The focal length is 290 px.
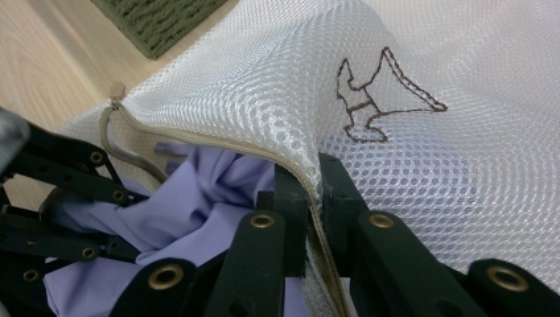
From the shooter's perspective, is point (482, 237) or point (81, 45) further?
point (81, 45)

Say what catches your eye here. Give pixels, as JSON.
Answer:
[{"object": "white mesh bag", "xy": [424, 159]}]

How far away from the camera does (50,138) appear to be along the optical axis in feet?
0.449

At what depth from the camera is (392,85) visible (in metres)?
0.207

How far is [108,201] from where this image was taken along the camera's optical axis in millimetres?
150

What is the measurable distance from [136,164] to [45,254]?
11.0 cm

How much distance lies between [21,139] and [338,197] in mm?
140

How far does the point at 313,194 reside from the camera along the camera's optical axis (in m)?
0.087

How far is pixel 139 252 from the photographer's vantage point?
16.4cm

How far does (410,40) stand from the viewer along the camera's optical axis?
231 mm

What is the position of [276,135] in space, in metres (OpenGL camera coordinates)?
(-0.001, 0.008, -0.094)

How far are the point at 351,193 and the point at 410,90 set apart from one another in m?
0.163

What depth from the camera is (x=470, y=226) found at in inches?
5.44

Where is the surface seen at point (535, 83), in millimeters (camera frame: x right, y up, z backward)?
(194, 57, -214)

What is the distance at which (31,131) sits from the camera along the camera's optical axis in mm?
130

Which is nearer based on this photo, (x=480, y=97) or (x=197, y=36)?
(x=480, y=97)

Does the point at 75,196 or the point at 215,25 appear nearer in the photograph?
the point at 75,196

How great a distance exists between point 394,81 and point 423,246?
0.570 feet
